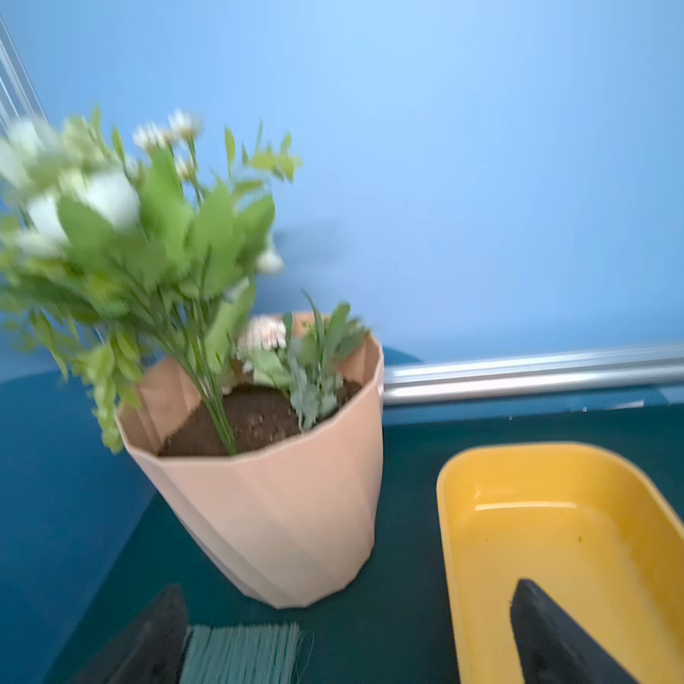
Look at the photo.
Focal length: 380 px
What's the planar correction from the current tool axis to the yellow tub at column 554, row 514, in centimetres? right: 18.5 centimetres and down: 18.1 centimetres
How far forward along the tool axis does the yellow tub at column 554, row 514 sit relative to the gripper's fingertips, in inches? 7.4 inches
